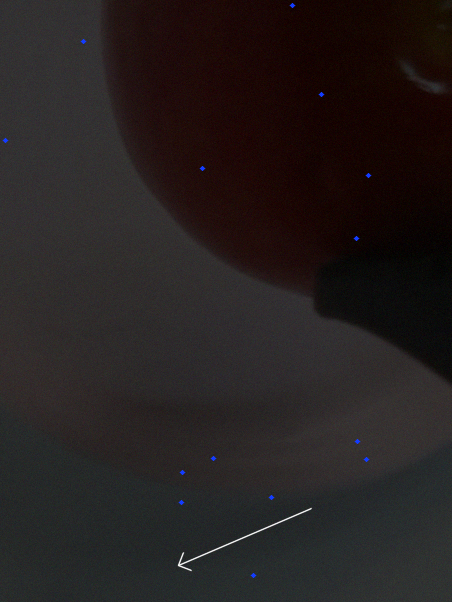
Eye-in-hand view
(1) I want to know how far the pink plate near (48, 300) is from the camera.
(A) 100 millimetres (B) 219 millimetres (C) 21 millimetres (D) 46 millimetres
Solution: B
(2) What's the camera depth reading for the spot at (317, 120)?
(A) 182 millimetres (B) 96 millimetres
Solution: B
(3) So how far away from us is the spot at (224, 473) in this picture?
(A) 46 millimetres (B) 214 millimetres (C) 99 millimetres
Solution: B
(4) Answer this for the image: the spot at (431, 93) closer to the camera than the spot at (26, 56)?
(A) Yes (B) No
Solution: A
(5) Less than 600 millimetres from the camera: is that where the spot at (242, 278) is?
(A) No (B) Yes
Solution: B
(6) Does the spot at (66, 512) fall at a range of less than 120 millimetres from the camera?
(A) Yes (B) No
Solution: B
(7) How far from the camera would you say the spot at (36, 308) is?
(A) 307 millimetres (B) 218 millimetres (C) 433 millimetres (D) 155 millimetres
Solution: B
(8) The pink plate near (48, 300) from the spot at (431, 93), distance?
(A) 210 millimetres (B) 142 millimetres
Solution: B
